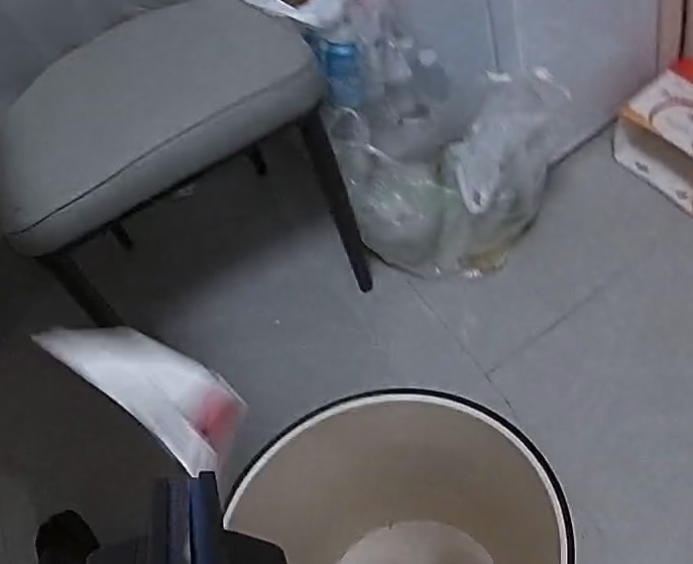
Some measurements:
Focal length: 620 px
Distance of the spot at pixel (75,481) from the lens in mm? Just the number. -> 905
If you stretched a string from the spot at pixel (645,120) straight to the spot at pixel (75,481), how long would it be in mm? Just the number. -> 1147
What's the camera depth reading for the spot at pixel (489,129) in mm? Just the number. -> 821
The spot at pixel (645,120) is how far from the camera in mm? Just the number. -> 970
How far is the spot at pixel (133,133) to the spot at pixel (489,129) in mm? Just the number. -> 467
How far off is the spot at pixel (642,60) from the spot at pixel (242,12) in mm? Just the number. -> 753
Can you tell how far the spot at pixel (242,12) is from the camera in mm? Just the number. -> 783
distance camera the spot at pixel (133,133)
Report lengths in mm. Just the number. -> 671
